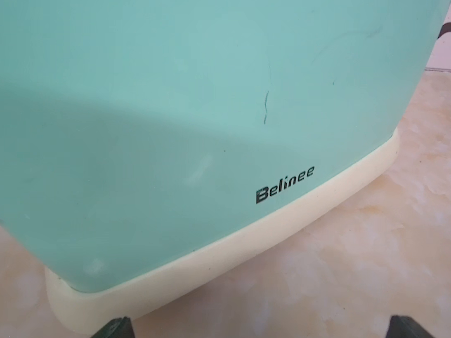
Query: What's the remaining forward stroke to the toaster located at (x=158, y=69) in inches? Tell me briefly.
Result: 1.2 inches in the pointing direction.
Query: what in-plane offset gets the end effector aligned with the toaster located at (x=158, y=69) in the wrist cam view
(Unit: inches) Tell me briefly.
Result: 1.2 inches to the left and 3.1 inches up, then it's aligned.
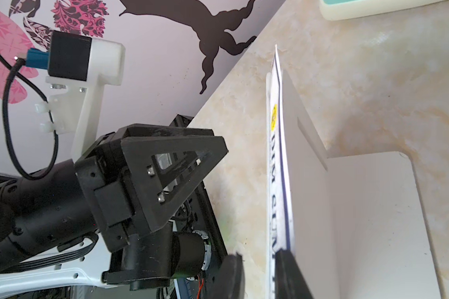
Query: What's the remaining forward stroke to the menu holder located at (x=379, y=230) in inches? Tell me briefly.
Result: 5.9 inches in the pointing direction.
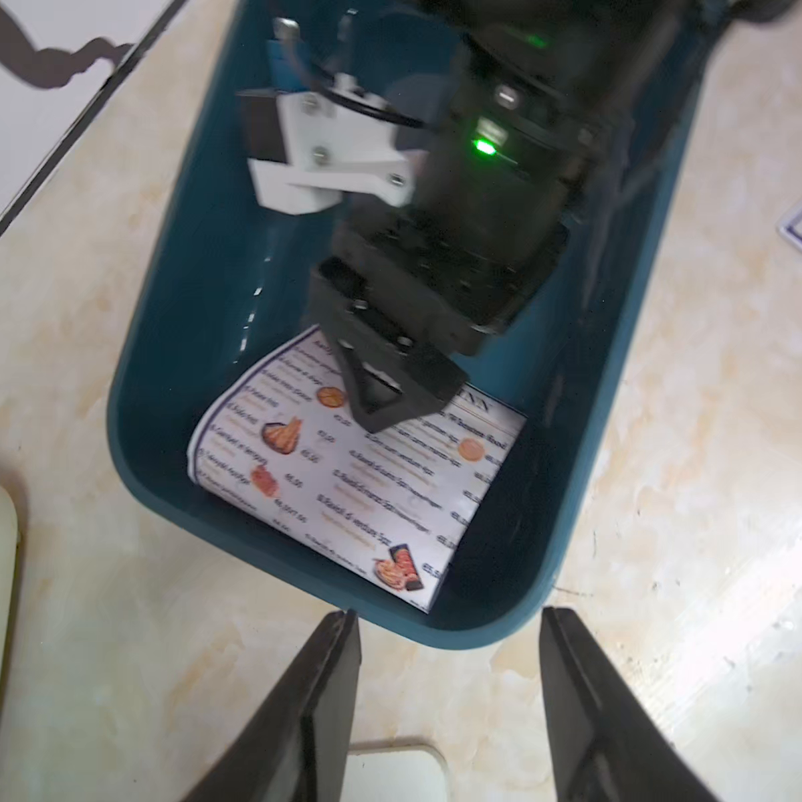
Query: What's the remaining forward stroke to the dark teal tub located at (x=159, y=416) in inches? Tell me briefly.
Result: 6.2 inches in the pointing direction.
